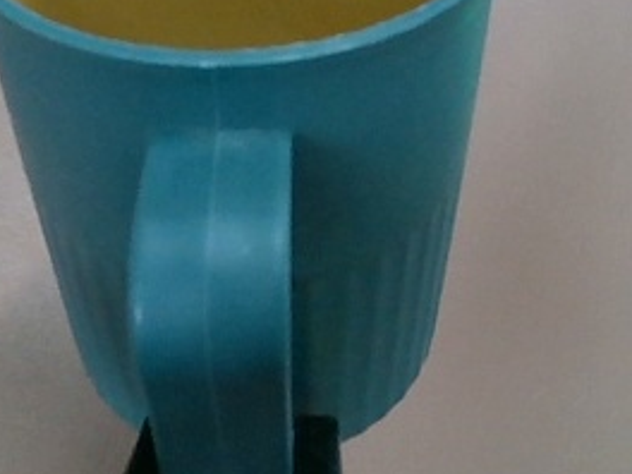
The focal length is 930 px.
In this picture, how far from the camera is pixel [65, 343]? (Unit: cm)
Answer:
25 centimeters
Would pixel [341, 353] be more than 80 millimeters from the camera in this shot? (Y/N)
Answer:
Y
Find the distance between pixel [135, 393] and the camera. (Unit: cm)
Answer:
15 centimeters
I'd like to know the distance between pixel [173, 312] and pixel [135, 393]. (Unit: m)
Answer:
0.06 meters
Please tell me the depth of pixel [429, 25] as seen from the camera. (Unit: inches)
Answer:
4 inches
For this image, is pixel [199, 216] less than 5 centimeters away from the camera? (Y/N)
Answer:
N
